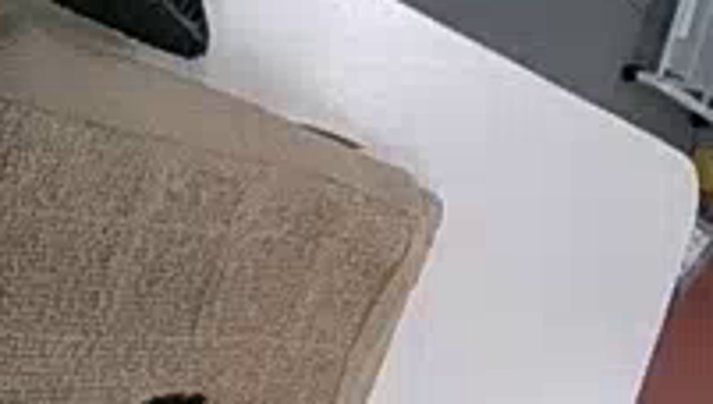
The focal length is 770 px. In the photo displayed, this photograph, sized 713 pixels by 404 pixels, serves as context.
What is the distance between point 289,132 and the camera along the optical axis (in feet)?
0.710

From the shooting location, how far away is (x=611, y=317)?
0.367m

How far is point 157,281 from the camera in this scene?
21.1 centimetres

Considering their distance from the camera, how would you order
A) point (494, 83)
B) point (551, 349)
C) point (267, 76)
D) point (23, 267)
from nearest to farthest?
point (23, 267) → point (267, 76) → point (494, 83) → point (551, 349)

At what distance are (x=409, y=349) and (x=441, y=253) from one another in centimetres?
3.8

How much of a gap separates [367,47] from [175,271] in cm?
8.6

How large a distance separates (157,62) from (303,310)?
0.081m

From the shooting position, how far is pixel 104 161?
0.195 metres

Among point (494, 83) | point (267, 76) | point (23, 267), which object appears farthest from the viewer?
point (494, 83)

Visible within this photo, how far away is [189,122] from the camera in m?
0.201

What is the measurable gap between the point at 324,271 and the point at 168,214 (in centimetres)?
5.1

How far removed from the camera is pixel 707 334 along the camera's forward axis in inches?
92.61

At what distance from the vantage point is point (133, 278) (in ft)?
0.679

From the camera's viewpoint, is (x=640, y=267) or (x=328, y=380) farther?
(x=640, y=267)

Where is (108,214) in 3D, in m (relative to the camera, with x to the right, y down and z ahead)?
(-0.058, 0.003, 0.199)

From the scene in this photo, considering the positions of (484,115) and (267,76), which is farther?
(484,115)

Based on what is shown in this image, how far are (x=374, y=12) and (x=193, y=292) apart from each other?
0.320 ft

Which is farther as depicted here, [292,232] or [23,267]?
[292,232]

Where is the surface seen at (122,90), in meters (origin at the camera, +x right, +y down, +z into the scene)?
(-0.053, -0.026, 0.191)

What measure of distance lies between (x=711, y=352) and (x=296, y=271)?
2.518 meters

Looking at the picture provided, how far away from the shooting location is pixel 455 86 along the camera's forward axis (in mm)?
265

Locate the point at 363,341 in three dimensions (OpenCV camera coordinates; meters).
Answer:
(0.003, 0.045, 0.250)

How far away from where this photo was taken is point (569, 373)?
0.355m
